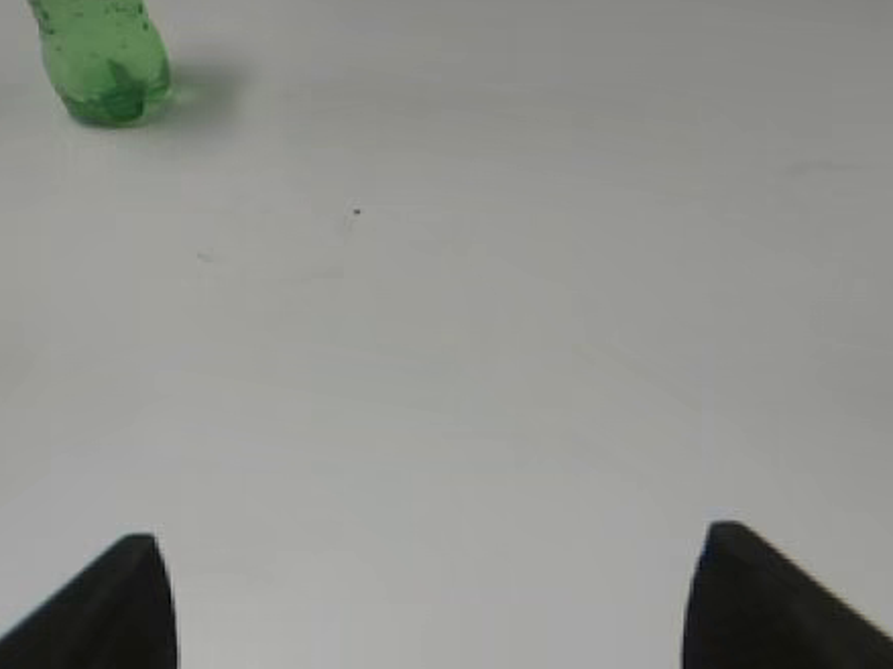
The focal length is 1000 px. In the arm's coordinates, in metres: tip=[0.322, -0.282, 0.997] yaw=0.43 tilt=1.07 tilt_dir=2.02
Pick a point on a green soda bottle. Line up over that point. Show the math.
Green soda bottle: at (104, 53)
Spot straight below the gripper: below the image
Error right in the image ≈ -0.159 m
Error up in the image ≈ 0.373 m
Image right, in the arm's axes = (cos(yaw), sin(yaw)) = (cos(0.43), sin(0.43)) = (0.909, 0.417)
Image up, in the arm's axes = (-sin(yaw), cos(yaw)) = (-0.417, 0.909)
Move = error right · image right + error up · image up = -0.159 · (0.909, 0.417) + 0.373 · (-0.417, 0.909) = (-0.300, 0.273) m
Target = tip + move = (0.322, -0.282) + (-0.300, 0.273) = (0.022, -0.009) m
Length of the move = √((-0.300)² + 0.273²) = 0.406 m
Already lined up (within 0.02 m)? 0.406 ≥ 0.02, so no
